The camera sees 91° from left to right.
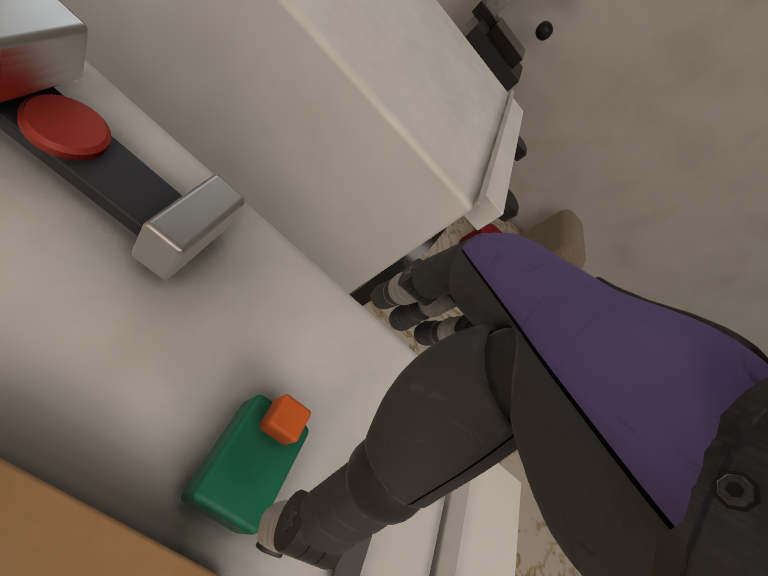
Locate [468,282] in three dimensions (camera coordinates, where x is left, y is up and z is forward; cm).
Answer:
(-2.4, 0.2, 11.0)

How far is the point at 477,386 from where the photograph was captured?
0.078 meters

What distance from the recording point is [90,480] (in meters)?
0.140

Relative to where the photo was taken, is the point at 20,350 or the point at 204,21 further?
the point at 204,21

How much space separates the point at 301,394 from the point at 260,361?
29mm

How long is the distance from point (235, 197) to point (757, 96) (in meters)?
2.804

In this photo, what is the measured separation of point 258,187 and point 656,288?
3.075m

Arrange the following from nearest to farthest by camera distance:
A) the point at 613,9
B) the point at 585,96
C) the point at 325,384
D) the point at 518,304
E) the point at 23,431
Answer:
the point at 518,304, the point at 23,431, the point at 325,384, the point at 613,9, the point at 585,96

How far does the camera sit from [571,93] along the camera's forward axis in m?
2.186

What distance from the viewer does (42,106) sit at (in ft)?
0.534

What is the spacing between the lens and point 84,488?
0.138 meters

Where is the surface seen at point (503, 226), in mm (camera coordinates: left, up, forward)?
(-853, 439, 2706)

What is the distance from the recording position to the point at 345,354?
0.784 ft

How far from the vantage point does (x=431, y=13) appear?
864mm

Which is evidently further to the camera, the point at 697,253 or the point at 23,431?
the point at 697,253

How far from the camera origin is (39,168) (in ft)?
0.562

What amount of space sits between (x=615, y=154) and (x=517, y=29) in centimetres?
94.0

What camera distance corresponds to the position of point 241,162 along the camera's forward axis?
0.676m

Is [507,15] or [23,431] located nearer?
[23,431]

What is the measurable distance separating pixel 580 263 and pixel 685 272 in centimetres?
113.8

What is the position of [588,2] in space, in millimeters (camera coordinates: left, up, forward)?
(-1033, 1442, 1914)

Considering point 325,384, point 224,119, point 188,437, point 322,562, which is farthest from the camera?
point 224,119

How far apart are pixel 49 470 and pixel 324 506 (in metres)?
0.107
